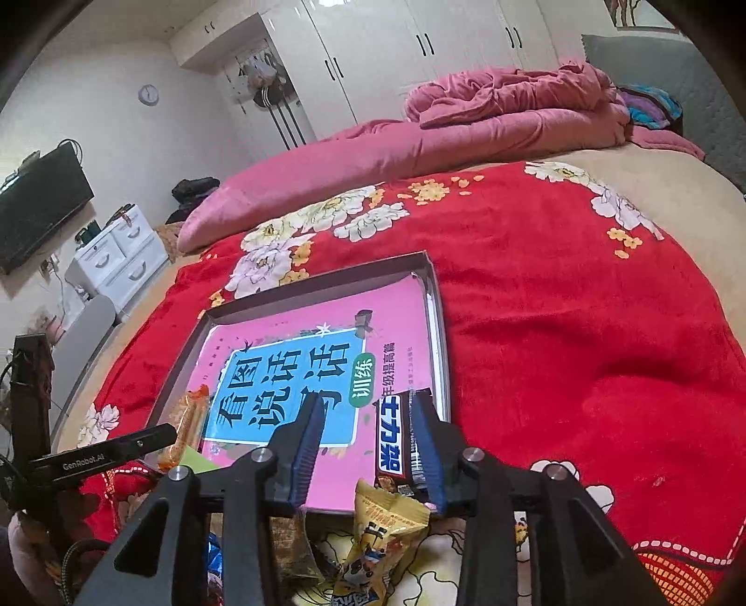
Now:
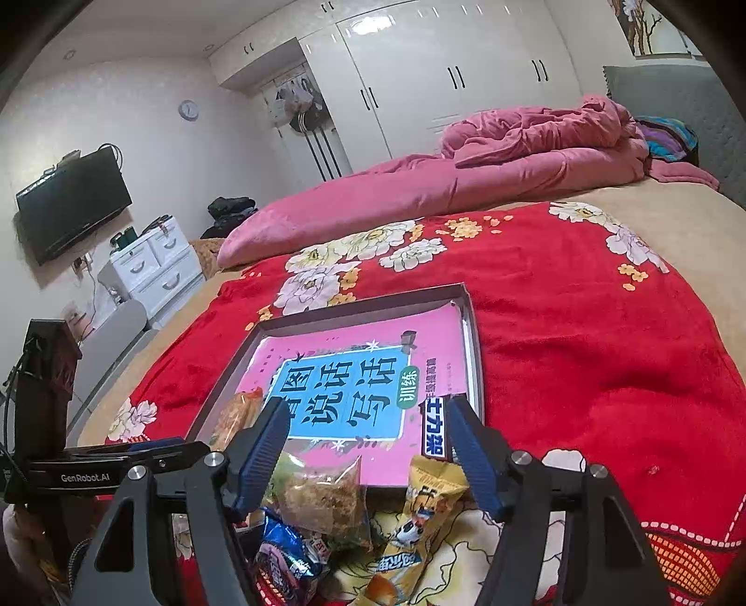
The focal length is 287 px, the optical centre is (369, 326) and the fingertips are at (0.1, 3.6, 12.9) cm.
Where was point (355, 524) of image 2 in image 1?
[296, 558]
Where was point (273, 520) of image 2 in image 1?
[216, 547]
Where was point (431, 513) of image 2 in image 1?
[380, 555]
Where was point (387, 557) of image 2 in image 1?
[336, 597]
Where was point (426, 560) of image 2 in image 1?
[386, 593]
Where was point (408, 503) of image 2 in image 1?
[354, 539]
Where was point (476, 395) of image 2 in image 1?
[441, 387]
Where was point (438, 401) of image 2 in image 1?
[395, 400]
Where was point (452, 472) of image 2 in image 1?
[405, 504]
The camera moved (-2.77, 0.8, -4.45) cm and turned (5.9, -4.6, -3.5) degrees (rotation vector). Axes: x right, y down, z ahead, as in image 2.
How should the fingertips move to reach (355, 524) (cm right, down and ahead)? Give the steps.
Match in image 1: (296, 558)
Lens distortion: too large to triangulate
Depth ~ 14.3 cm
Right of the camera ~ -0.9 cm
Down from the camera ~ 11.9 cm
From the fingertips = (right, down, depth) - fingertips = (-0.9, 11.9, 14.3) - (0.1, 3.6, 12.9) = (-1.0, 8.3, 1.4) cm
Between the fingers? no
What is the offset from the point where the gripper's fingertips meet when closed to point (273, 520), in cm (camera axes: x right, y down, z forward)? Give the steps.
Match in image 1: (216, 547)
Lens distortion: too large to triangulate
Depth ~ 15.4 cm
Right of the camera ~ -6.5 cm
Down from the camera ~ 13.2 cm
From the fingertips = (right, down, depth) - fingertips = (-6.5, 13.2, 15.4) - (0.1, 3.6, 12.9) = (-6.6, 9.6, 2.5) cm
Between the fingers? no
